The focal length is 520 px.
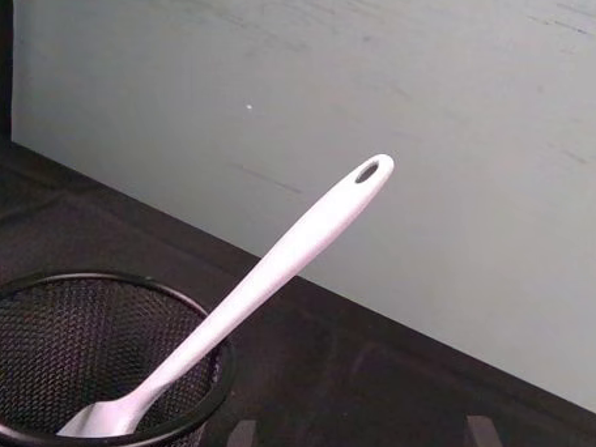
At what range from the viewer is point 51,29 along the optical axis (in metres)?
0.825

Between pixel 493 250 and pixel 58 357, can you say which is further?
pixel 493 250

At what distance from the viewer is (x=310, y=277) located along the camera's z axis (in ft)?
2.621

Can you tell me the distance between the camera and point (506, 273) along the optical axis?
68.9cm

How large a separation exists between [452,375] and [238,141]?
1.637ft

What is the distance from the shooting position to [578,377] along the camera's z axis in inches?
27.61

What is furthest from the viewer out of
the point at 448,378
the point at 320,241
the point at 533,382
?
the point at 533,382

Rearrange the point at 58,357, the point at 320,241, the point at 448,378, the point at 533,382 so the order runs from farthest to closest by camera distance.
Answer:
1. the point at 533,382
2. the point at 448,378
3. the point at 58,357
4. the point at 320,241

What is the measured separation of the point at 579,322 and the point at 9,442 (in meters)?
0.713

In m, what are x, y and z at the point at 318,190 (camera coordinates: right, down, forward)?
(0.030, -0.048, 0.749)

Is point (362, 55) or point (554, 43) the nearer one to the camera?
point (554, 43)

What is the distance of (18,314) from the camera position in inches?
7.43

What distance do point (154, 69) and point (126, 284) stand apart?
0.642 m

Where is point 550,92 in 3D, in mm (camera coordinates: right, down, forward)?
(301, -157, 602)

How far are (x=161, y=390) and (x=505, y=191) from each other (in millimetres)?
573

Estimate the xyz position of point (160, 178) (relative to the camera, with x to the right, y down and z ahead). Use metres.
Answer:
(-0.219, -0.071, 0.839)

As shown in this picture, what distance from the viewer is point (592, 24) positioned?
566mm

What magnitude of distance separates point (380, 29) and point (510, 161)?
0.765ft

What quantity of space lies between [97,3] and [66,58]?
10.7cm

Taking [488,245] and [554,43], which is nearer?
[554,43]

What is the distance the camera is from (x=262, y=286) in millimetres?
187

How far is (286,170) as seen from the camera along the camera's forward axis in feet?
2.480

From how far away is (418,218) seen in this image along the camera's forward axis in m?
0.709
